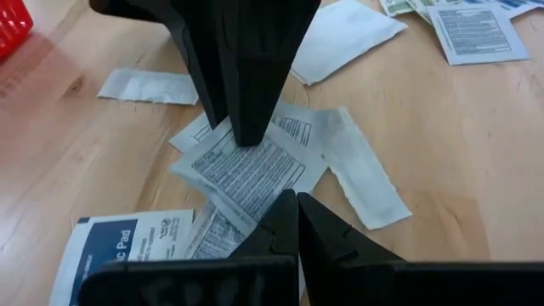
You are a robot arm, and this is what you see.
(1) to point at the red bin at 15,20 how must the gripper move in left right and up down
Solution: Left by 17.7 cm and up by 7.7 cm
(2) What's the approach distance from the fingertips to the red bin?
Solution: 9.8 cm
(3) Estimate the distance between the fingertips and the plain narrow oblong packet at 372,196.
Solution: 3.3 cm
